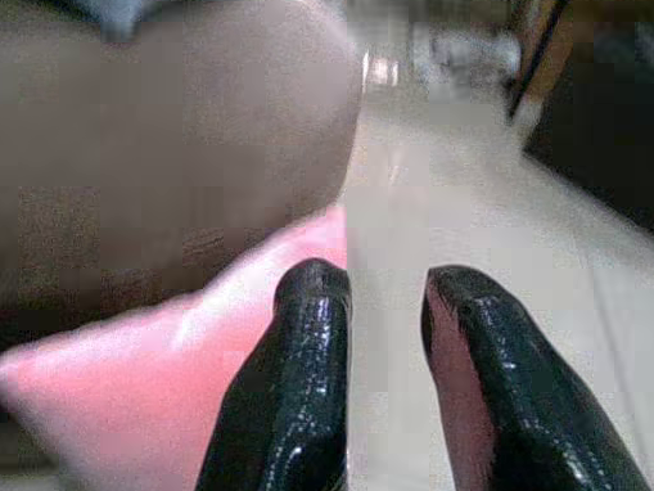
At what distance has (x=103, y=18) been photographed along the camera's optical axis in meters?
0.498

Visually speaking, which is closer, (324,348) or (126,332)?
(324,348)

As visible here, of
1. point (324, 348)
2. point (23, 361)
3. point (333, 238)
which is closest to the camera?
point (324, 348)

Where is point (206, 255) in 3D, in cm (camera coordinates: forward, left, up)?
(41.5, 9.5, -0.8)

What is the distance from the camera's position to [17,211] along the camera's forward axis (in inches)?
14.08

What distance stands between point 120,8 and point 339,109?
0.233 meters

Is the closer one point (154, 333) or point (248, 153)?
point (154, 333)

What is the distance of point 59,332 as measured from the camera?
0.369 meters

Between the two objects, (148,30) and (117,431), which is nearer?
(117,431)

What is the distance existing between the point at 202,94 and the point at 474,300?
1.412ft

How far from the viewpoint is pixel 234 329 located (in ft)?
1.155

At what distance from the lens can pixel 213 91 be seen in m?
0.470

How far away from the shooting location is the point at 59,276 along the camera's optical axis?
359 millimetres

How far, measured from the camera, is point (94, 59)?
45.7 cm

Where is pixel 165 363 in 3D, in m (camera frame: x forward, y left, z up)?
(0.332, 0.101, -0.074)

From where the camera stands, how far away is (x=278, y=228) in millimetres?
481

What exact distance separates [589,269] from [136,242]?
85.0 cm

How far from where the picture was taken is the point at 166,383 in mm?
330

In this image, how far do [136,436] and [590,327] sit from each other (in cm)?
76.8

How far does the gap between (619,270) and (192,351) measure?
0.897m

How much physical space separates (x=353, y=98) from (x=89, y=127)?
0.303m

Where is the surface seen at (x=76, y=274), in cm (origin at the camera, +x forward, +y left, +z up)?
(36.2, 17.0, -2.0)

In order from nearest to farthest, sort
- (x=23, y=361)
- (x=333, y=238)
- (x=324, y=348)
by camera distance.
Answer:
(x=324, y=348)
(x=23, y=361)
(x=333, y=238)
